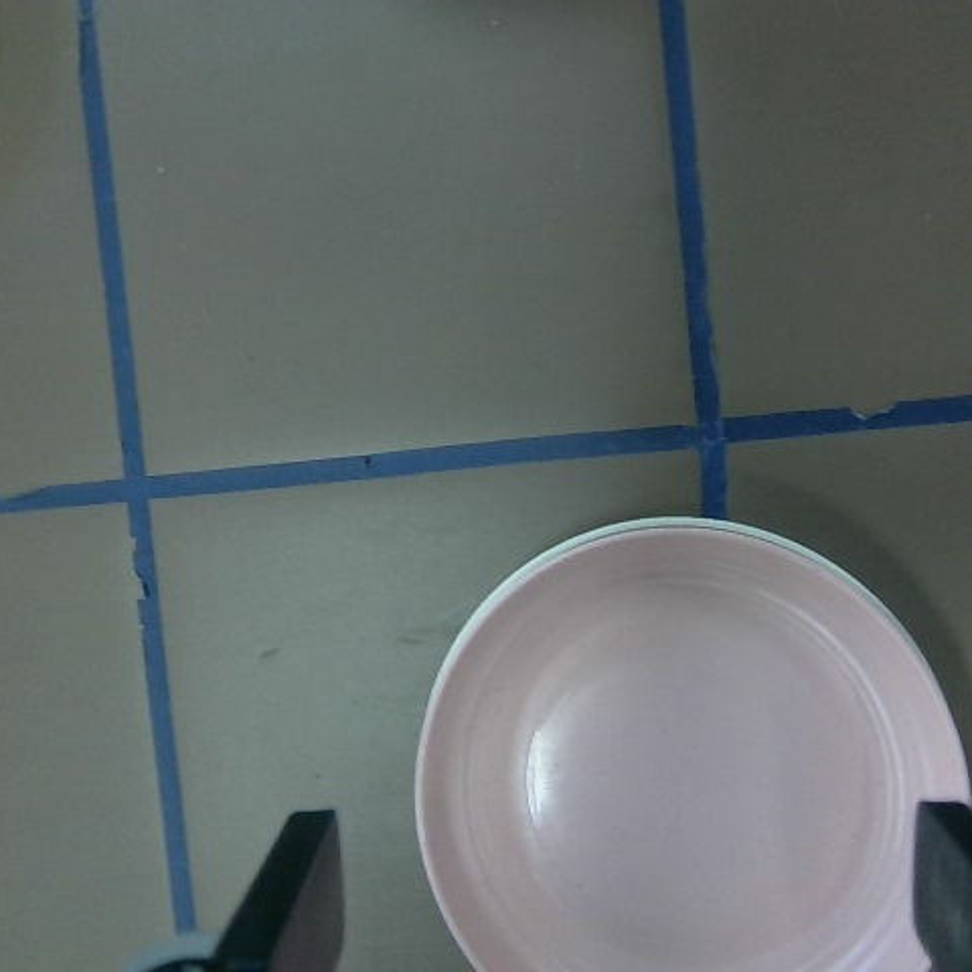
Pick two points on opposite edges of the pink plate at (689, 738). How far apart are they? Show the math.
Real span ≈ 20.2 cm
Edge pixels: (420, 745), (960, 745)
Span in pixels = 960 - 420 = 540 px
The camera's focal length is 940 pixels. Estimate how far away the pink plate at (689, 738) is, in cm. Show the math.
Distance from the camera = focal length * real span / span in pixels = 940 * 20.2 / 540 = 35.2 cm
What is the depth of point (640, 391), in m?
0.38
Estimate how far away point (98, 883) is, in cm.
41.5
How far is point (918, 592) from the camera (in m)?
0.37
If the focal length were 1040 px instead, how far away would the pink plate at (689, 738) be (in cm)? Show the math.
Distance from the camera = focal length * real span / span in pixels = 1040 * 20.2 / 540 = 38.9 cm
